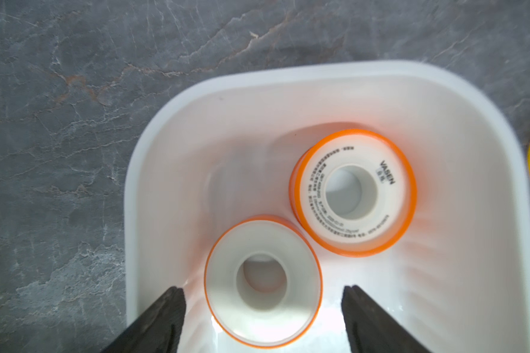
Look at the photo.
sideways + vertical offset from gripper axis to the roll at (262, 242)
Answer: Move 0.0 cm to the left and 0.4 cm up to align with the roll.
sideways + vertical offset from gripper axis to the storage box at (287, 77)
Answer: Move 1.1 cm to the right and 8.6 cm up to align with the storage box.
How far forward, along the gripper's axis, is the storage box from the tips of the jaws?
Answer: 3.3 cm along the approach axis.
